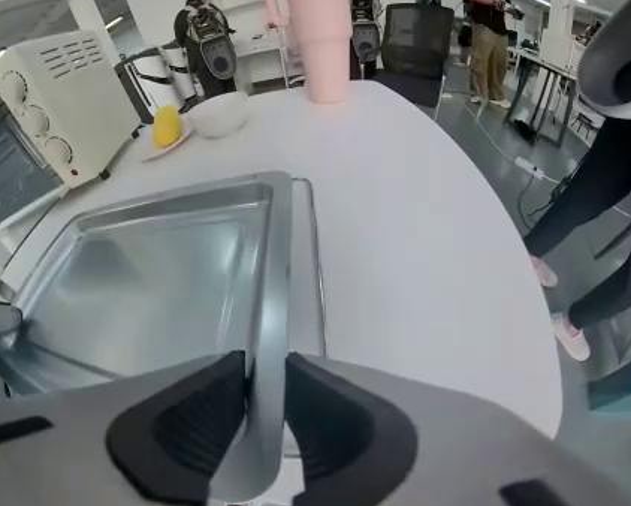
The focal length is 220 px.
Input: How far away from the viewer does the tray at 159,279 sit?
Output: 144 mm
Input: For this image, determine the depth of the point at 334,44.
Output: 254 mm
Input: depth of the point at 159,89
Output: 1778 mm
